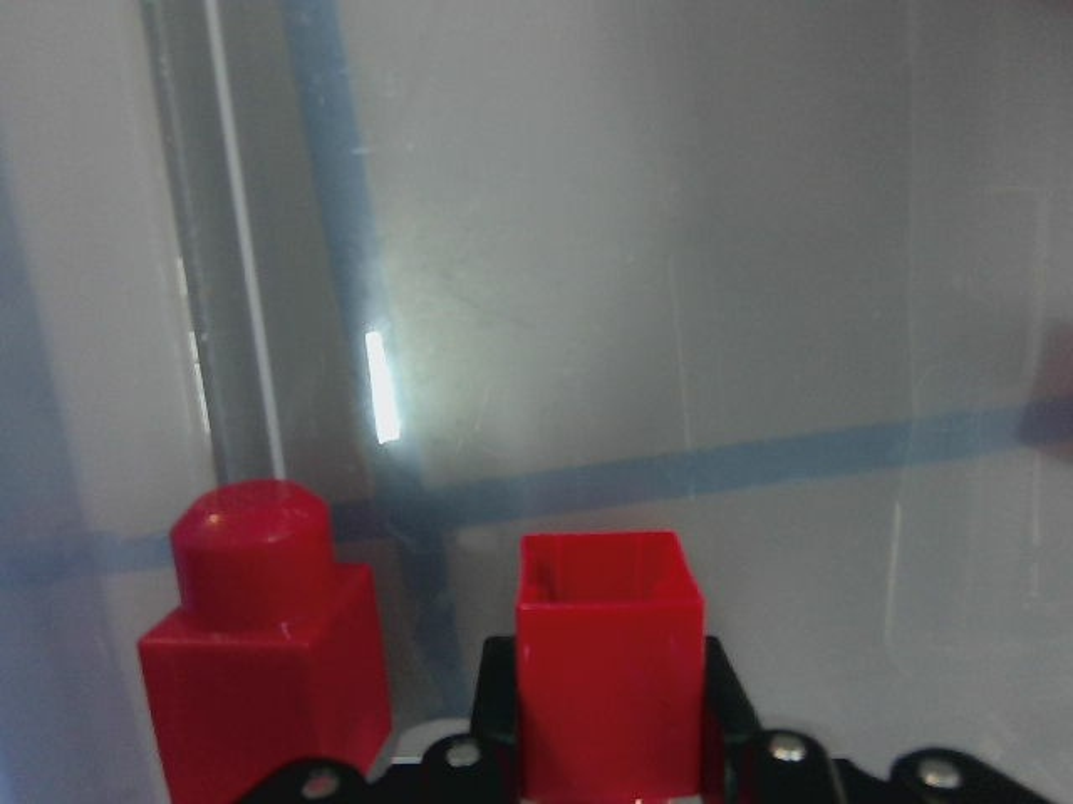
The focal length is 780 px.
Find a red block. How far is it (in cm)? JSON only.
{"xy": [607, 645], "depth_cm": 13.0}
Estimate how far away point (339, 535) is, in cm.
16.4
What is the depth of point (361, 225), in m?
0.151
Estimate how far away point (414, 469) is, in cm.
16.2
